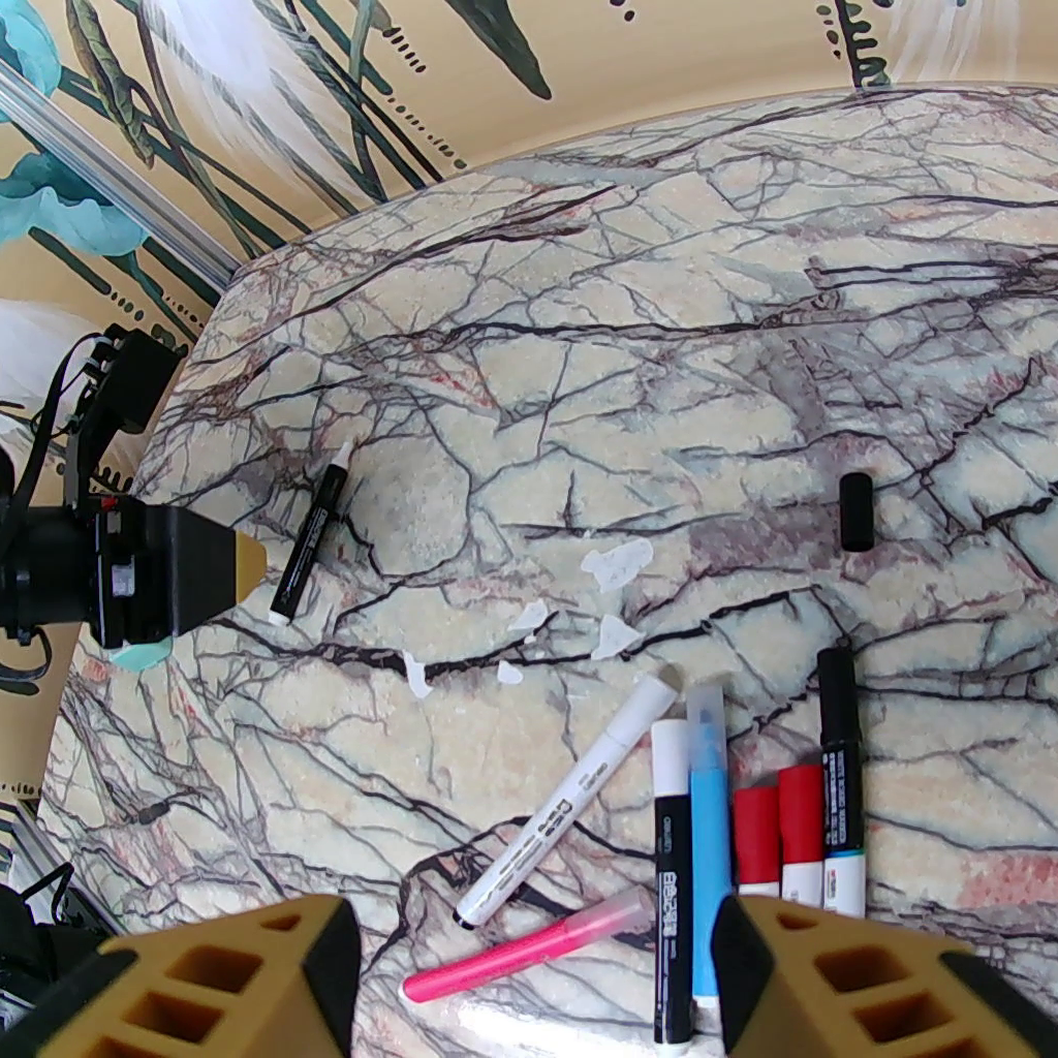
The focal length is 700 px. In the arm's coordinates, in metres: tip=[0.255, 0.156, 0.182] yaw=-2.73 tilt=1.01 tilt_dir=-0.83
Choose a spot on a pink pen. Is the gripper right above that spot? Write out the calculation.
Pink pen: at (623, 912)
Where the gripper would land: (771, 847)
Gap right in the picture ≈ -0.061 m
Gap up in the picture ≈ -0.024 m
Picture right, in the arm's axes = (cos(yaw), sin(yaw)) = (cos(-2.73), sin(-2.73)) = (-0.916, -0.400)
Picture up, in the arm's axes = (-sin(yaw), cos(yaw)) = (0.400, -0.916)
Move = gap right × picture right + gap up × picture up = -0.061 × (-0.916, -0.400) + (-0.024) × (0.400, -0.916) = (0.046, 0.046) m
Target = tip + move = (0.255, 0.156) + (0.046, 0.046) = (0.301, 0.202) m
Length of the move = √(0.046² + 0.046²) = 0.065 m
Lined up (within 0.02 m)? 0.065 ≥ 0.02, so no
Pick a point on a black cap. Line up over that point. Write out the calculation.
Black cap: at (839, 703)
Where the gripper would land: (771, 847)
Gap right in the picture ≈ 0.030 m
Gap up in the picture ≈ 0.051 m
Picture right, in the arm's axes = (cos(yaw), sin(yaw)) = (cos(-2.73), sin(-2.73)) = (-0.916, -0.400)
Picture up, in the arm's axes = (-sin(yaw), cos(yaw)) = (0.400, -0.916)
Move = gap right × picture right + gap up × picture up = 0.030 × (-0.916, -0.400) + 0.051 × (0.400, -0.916) = (-0.007, -0.059) m
Target = tip + move = (0.255, 0.156) + (-0.007, -0.059) = (0.248, 0.097) m
Length of the move = √((-0.007)² + (-0.059)²) = 0.059 m
Lined up before moving (within 0.02 m)? 0.059 ≥ 0.02, so no
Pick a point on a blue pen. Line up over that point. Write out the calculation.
Blue pen: at (711, 825)
Where the gripper would land: (771, 847)
Gap right in the picture ≈ -0.023 m
Gap up in the picture ≈ 0.011 m
Picture right, in the arm's axes = (cos(yaw), sin(yaw)) = (cos(-2.73), sin(-2.73)) = (-0.916, -0.400)
Picture up, in the arm's axes = (-sin(yaw), cos(yaw)) = (0.400, -0.916)
Move = gap right × picture right + gap up × picture up = -0.023 × (-0.916, -0.400) + 0.011 × (0.400, -0.916) = (0.025, -0.001) m
Target = tip + move = (0.255, 0.156) + (0.025, -0.001) = (0.280, 0.155) m
Length of the move = √(0.025² + (-0.001)²) = 0.025 m
Lined up before moving (within 0.02 m)? 0.025 ≥ 0.02, so no
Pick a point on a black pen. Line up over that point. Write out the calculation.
Black pen: at (283, 608)
Where the gripper would land: (771, 847)
Gap right in the picture ≈ -0.286 m
Gap up in the picture ≈ 0.149 m
Picture right, in the arm's axes = (cos(yaw), sin(yaw)) = (cos(-2.73), sin(-2.73)) = (-0.916, -0.400)
Picture up, in the arm's axes = (-sin(yaw), cos(yaw)) = (0.400, -0.916)
Move = gap right × picture right + gap up × picture up = -0.286 × (-0.916, -0.400) + 0.149 × (0.400, -0.916) = (0.322, -0.022) m
Target = tip + move = (0.255, 0.156) + (0.322, -0.022) = (0.577, 0.134) m
Length of the move = √(0.322² + (-0.022)²) = 0.323 m
Lined up before moving (within 0.02 m)? 0.323 ≥ 0.02, so no
